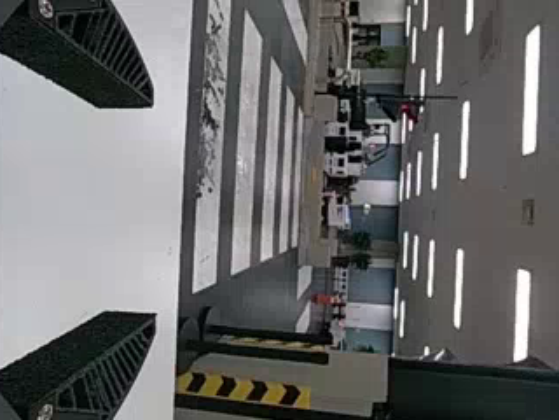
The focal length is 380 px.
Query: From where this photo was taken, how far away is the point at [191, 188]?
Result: 235.4 centimetres.
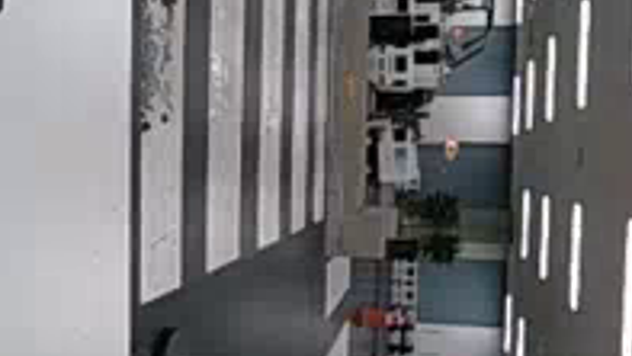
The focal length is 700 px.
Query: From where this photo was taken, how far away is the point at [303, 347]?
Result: 555.7 centimetres.
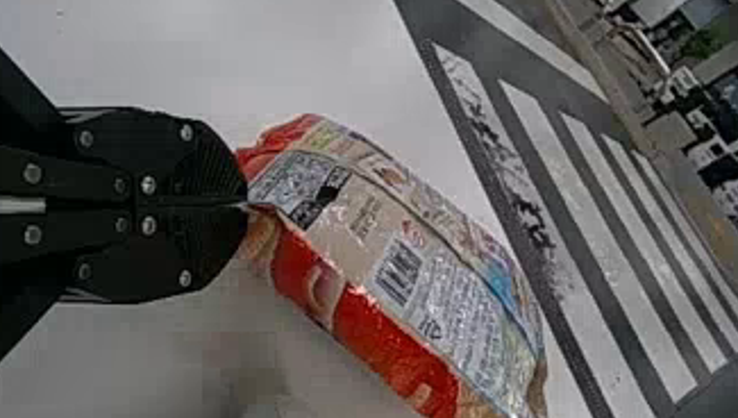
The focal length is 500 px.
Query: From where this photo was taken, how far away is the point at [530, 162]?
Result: 288.1 centimetres.
